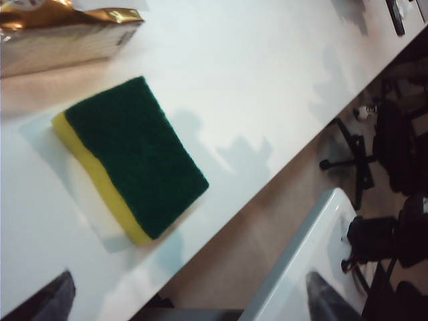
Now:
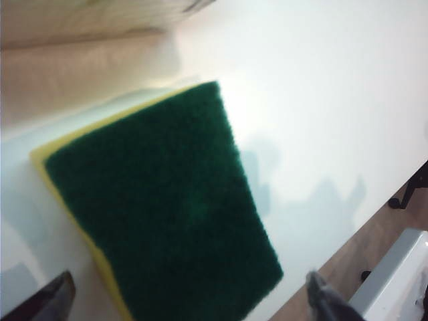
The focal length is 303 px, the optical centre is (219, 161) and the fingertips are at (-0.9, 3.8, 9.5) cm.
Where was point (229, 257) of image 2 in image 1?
[171, 171]
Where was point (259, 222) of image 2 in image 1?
[186, 153]
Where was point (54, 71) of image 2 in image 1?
[55, 83]
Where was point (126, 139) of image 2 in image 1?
[100, 103]
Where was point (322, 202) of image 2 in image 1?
[239, 153]
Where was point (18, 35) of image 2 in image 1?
[38, 62]
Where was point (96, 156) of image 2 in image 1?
[87, 110]
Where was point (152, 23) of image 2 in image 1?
[102, 52]
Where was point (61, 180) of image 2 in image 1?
[72, 120]
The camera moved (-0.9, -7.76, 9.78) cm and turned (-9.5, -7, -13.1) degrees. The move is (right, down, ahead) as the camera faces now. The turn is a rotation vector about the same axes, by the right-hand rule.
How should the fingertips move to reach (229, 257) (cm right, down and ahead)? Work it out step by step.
Same point in image 1: (171, 171)
Lens distortion: small
Without the rotation = (171, 171) rotated by (9.5, 7, 13.1) degrees = (213, 114)
Parallax in y = 114 - 257 = -143 px
Pixels from centre = 114 - 161 = -47 px
Depth = (focal length * move down - pixels from centre * move ahead) / parallax = (303 * (-7.76) - (-47) * 9.78) / (-143) = (-2351.28 - (-459.66)) / (-143) = -1891.62 / (-143) = 13.2 cm
Right of the camera = (x - centre x) * depth / focal length = (229 - 219) * 13.2 / 303 = 0.4 cm
Down from the camera = (y - centre y) * depth / focal length = (257 - 161) * 13.2 / 303 = 4.2 cm
From the fingertips = (right, down, depth) - fingertips = (0.4, 4.2, 13.2) - (-0.9, 3.8, 9.5) = (1.3, 0.4, 3.7) cm
Between the fingers? no
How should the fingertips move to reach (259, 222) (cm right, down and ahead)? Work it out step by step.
Same point in image 1: (186, 153)
Lens distortion: small
Without the rotation = (186, 153) rotated by (9.5, 7, 13.1) degrees = (231, 99)
Parallax in y = 99 - 222 = -123 px
Pixels from centre = 99 - 161 = -62 px
Depth = (focal length * move down - pixels from centre * move ahead) / parallax = (303 * (-7.76) - (-62) * 9.78) / (-123) = (-2351.28 - (-606.36)) / (-123) = -1744.92 / (-123) = 14.2 cm
Right of the camera = (x - centre x) * depth / focal length = (259 - 219) * 14.2 / 303 = 1.9 cm
Down from the camera = (y - centre y) * depth / focal length = (222 - 161) * 14.2 / 303 = 2.9 cm
From the fingertips = (right, down, depth) - fingertips = (1.9, 2.9, 14.2) - (-0.9, 3.8, 9.5) = (2.8, -0.9, 4.7) cm
Between the fingers? no
